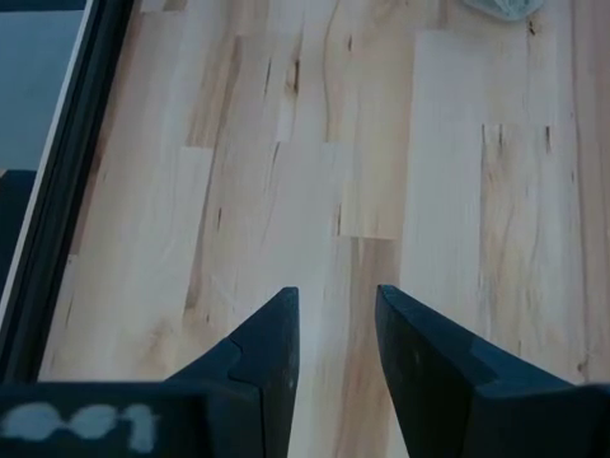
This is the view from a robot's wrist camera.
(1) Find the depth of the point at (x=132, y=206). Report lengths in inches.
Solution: Estimated at 11.3 in.
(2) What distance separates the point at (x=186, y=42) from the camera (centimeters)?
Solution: The depth is 31.7 cm.
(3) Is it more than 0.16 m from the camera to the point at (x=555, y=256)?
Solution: yes
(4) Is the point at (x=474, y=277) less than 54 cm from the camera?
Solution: yes
